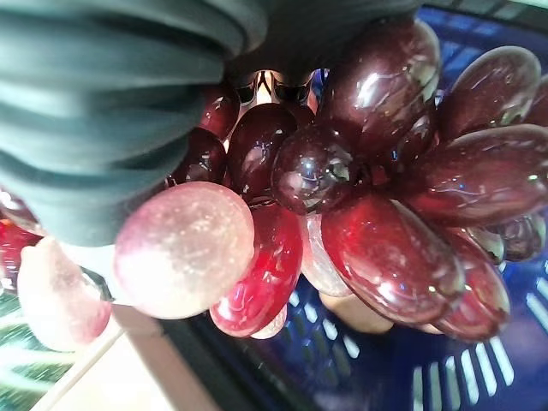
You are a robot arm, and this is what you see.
- Tell me the distance from the camera to the point at column 462, row 217.
A) 6 centimeters B) 3 centimeters
- A
- Give the 3D distance separating the point at column 348, row 173 and the point at column 365, row 25.
A) 6 centimeters B) 3 centimeters
- B
- Please tell me the depth of the point at column 365, row 25 as seen from the camera.
A) 2 centimeters B) 6 centimeters C) 3 centimeters
- B
- Which of the point at column 348, row 173 or the point at column 291, row 353 is the shorter distance from the camera?
A) the point at column 291, row 353 B) the point at column 348, row 173
- B
- I'd like the distance from the camera to the point at column 422, row 107.
A) 3 centimeters B) 6 centimeters
- B
